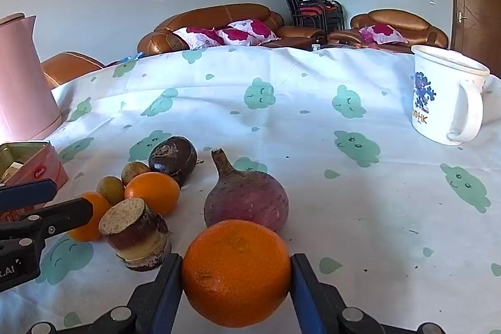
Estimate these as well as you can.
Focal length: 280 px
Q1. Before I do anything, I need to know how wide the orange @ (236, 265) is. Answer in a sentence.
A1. A grasp on the orange @ (236, 265) requires a jaw opening of about 4.2 cm.

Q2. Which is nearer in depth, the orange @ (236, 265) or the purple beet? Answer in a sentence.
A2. Out of the orange @ (236, 265) and the purple beet, closest to the camera is the orange.

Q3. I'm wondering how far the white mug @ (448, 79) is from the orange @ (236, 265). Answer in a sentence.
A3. The estimated distance from the white mug @ (448, 79) to the orange @ (236, 265) is 27.0 cm.

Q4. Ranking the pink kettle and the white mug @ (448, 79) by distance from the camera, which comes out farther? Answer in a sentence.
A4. Between the pink kettle and the white mug @ (448, 79), the object deeper in the scene is the pink kettle.

